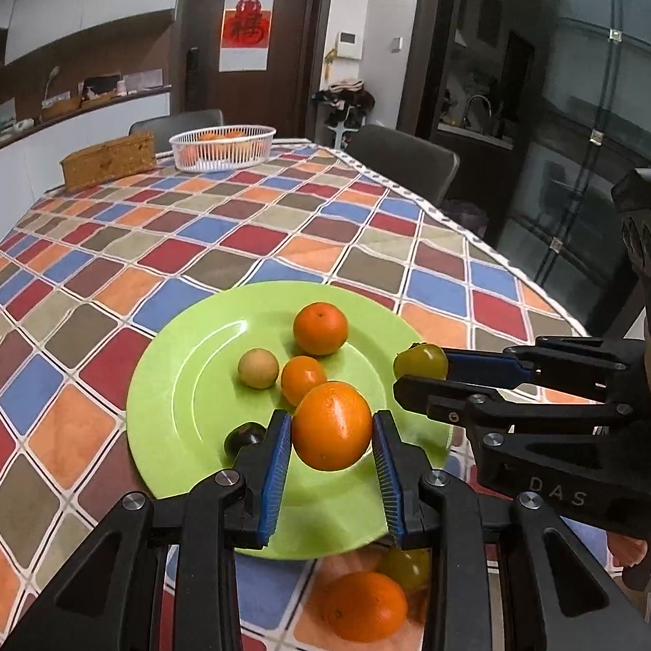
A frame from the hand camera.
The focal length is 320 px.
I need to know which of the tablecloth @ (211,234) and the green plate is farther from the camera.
tablecloth

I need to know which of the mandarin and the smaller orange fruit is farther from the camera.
mandarin

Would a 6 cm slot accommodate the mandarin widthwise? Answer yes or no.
Yes

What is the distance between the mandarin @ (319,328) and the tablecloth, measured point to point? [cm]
24.7

